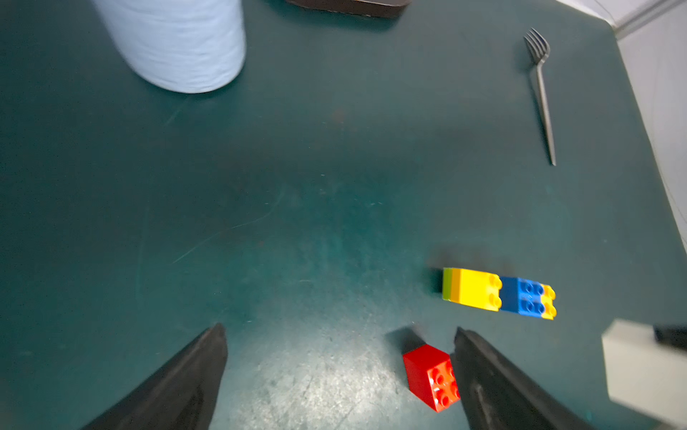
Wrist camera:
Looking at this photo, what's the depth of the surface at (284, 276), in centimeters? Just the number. 21.4
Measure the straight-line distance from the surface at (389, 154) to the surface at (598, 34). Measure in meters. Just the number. 0.634
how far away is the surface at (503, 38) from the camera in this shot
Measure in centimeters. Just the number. 39.7
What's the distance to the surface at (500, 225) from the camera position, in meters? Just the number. 0.315
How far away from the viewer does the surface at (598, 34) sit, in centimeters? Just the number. 52.1
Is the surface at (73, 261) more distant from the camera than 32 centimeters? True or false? False.
